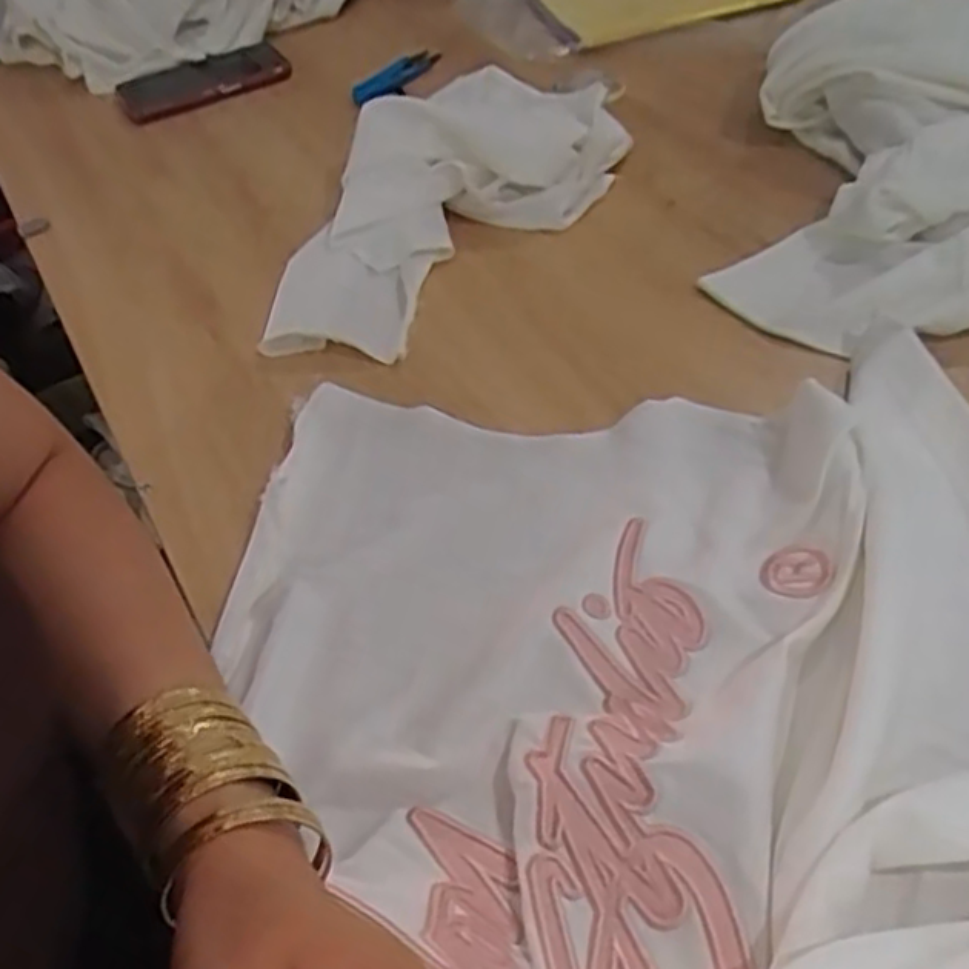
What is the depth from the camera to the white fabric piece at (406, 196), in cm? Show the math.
Edge pixels: (258, 348), (600, 82)
Real size parallel to the image plane ≈ 32.5 cm
Size in the image = sqrt((600 - 258)^2 + (348 - 82)^2) = 433 px
Focal length ≈ 930 px
Depth = focal length * real size / size in the image = 930 * 32.5 / 433 = 69.8 cm
